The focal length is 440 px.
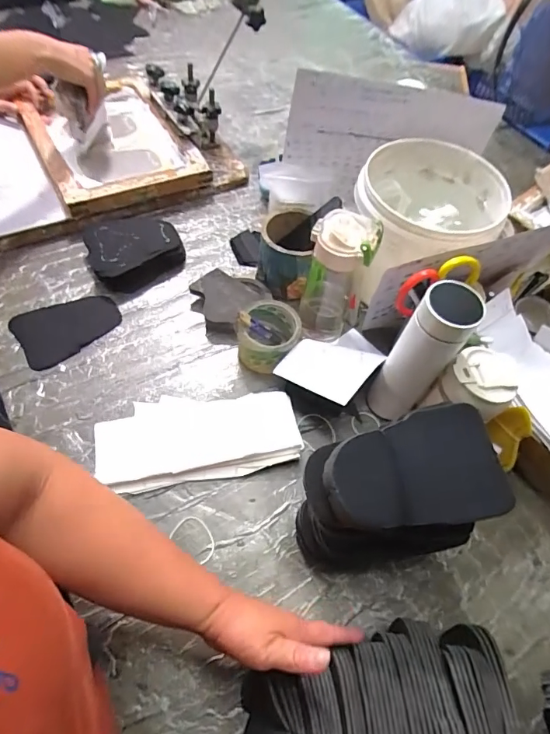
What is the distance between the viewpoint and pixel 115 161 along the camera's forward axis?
0.85 meters

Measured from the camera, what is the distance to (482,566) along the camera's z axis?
0.54 meters

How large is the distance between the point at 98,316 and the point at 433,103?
59.9 cm

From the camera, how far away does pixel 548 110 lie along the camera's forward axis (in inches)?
47.74

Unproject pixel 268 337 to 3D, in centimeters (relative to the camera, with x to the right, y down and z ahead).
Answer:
(-1.0, -4.5, 65.9)

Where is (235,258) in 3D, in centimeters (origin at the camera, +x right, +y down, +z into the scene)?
(-6.9, -19.1, 77.4)

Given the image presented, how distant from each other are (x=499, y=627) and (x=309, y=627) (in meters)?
0.25

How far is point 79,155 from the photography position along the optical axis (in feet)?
2.68

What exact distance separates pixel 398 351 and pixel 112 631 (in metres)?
0.45

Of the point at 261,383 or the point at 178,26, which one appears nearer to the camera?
the point at 261,383

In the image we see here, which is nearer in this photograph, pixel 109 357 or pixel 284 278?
pixel 109 357

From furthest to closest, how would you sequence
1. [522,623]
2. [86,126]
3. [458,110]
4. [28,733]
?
[86,126] > [458,110] > [522,623] > [28,733]

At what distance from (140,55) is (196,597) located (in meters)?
1.14

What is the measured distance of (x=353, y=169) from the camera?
0.74m

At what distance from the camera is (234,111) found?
103.1 centimetres

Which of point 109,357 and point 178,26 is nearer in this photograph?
point 109,357

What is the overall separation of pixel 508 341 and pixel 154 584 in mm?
517

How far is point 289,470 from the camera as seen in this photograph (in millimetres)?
585

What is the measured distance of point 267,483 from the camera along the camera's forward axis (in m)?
0.57

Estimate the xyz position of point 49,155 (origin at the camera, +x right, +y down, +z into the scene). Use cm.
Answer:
(-40.0, -37.5, 77.9)

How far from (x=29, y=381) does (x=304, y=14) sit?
1.22 meters

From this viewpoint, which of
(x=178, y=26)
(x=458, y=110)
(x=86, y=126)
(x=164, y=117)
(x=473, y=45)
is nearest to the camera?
(x=458, y=110)

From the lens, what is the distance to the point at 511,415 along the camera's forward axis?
0.53 meters
